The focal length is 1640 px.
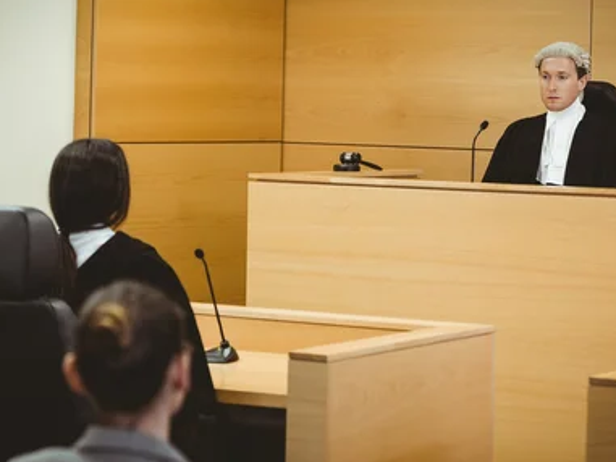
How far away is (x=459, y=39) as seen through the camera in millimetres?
7998

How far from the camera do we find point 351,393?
12.5 feet

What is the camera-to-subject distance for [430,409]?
4.13 m

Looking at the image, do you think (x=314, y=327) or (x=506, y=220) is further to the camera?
(x=506, y=220)

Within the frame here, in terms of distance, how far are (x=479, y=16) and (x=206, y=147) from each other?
4.84ft

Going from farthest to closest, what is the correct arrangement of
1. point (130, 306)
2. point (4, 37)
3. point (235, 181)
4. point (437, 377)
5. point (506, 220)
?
point (235, 181), point (4, 37), point (506, 220), point (437, 377), point (130, 306)

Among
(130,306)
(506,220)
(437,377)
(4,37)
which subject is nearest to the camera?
(130,306)

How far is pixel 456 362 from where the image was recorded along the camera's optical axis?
424 centimetres

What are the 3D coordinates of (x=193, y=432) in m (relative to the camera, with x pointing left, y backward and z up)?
(0.26, -3.69, -0.45)

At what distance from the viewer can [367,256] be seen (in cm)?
565

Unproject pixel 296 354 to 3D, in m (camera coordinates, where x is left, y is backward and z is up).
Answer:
(0.03, -3.72, -0.28)

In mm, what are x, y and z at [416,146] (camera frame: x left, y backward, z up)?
(-536, -8124, 420)

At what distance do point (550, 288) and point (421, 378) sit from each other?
134 centimetres

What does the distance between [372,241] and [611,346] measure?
924 millimetres

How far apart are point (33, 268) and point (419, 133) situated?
15.2 ft

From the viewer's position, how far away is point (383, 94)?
8.19m

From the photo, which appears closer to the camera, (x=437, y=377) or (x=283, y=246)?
(x=437, y=377)

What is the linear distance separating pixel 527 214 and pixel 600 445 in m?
1.69

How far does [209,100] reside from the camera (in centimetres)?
770

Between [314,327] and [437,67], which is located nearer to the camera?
[314,327]

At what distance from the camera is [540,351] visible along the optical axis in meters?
5.32

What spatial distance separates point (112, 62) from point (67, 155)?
3333 millimetres

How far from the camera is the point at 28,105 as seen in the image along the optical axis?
676cm
